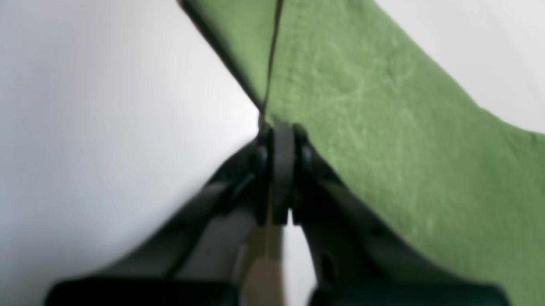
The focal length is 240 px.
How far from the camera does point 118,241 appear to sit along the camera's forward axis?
0.098 m

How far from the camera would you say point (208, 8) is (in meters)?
0.119

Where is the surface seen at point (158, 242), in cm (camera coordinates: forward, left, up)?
(5.9, 2.8, -2.2)

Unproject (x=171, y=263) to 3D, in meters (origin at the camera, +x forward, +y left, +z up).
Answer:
(0.052, 0.022, -0.024)

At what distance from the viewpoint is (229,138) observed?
0.117m

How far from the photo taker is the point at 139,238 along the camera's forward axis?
100 mm

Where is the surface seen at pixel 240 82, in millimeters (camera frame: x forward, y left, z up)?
(121, 16, 35)

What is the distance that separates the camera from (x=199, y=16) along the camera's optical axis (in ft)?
0.401

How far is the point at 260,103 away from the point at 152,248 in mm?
82

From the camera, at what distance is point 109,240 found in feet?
0.319

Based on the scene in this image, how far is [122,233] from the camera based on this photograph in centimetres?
9.9

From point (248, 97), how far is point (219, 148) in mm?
29

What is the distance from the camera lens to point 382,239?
0.199 feet

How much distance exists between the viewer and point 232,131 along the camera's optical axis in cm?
11.8
